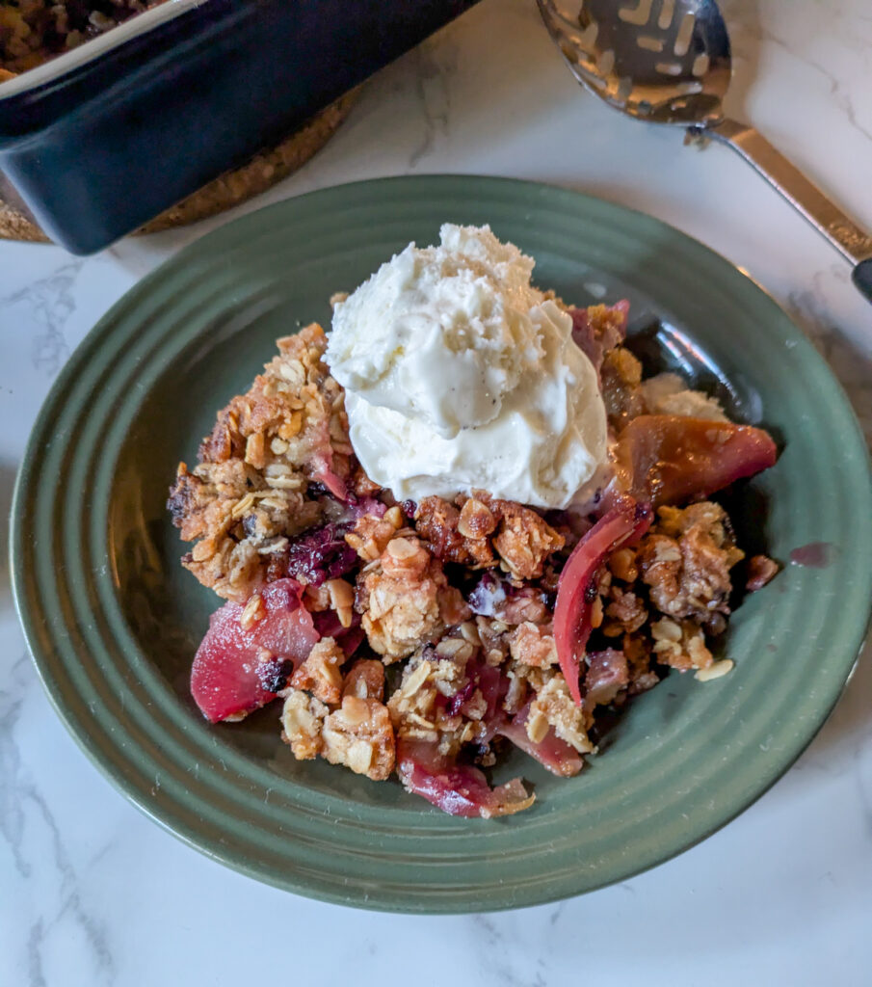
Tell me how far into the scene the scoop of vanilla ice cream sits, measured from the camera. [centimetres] Roughly 25.4 cm from the viewpoint.
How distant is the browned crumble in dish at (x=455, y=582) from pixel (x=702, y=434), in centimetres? I'd say 7.3 cm.
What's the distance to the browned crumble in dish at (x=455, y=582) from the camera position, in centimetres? 29.1 cm from the camera.
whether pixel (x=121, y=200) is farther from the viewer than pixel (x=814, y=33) no
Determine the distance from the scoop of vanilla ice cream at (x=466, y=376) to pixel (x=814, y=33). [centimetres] My estimate is 21.3 cm.
